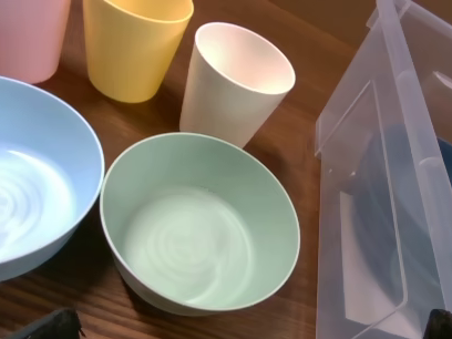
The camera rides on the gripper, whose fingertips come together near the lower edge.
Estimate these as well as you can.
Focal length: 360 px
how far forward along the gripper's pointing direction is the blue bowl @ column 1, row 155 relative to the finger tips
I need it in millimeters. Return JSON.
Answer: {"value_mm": 137}
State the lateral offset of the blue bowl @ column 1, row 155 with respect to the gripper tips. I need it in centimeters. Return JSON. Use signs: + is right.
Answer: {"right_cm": -15.5}
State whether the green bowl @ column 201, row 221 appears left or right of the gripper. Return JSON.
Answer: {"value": "left"}
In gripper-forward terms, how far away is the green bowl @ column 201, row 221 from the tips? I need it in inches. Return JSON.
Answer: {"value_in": 5.9}
